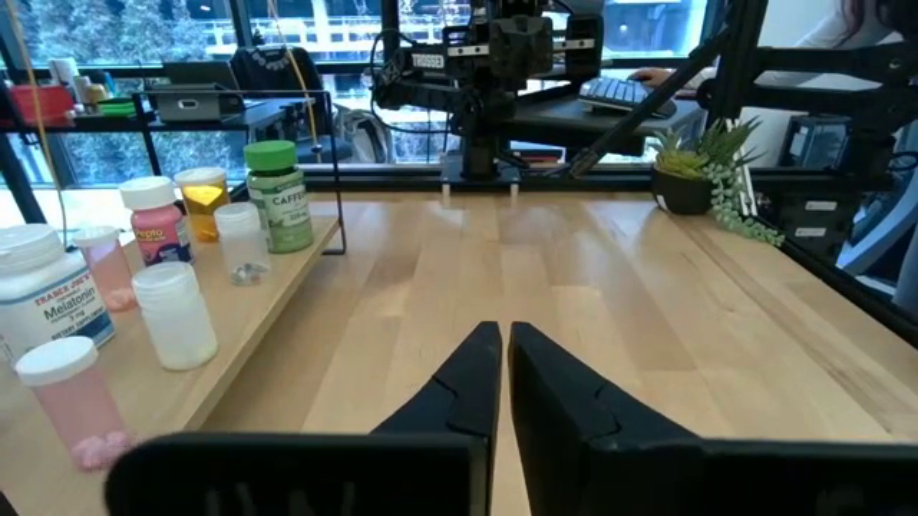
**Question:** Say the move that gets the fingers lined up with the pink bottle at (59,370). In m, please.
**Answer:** left: 0.193 meters, then down: 0.061 meters

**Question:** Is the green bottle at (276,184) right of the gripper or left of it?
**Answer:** left

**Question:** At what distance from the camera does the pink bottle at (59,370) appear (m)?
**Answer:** 0.207 meters

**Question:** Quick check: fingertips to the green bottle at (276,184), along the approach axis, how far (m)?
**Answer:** 0.327 meters

